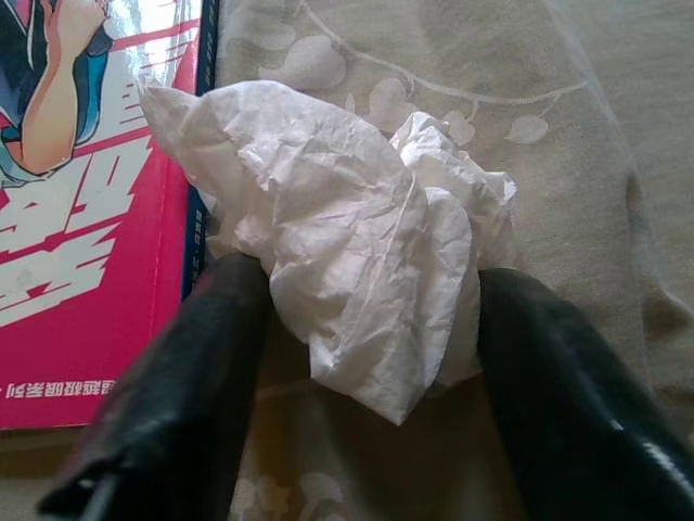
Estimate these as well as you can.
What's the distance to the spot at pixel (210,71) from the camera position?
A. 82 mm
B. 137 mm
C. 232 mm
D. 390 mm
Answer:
B
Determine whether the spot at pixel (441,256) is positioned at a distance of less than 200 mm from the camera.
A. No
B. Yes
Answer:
B
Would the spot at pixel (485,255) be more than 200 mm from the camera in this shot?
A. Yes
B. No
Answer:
B
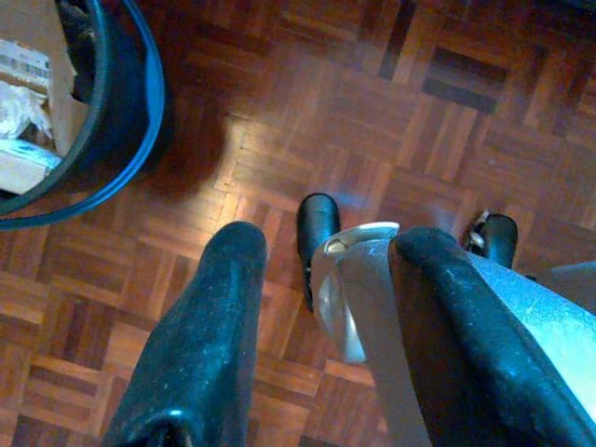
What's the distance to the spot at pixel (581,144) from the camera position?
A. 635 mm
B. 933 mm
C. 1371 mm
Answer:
A
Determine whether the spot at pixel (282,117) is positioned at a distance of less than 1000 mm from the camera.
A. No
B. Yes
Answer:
B
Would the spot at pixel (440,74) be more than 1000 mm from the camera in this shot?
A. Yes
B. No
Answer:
B
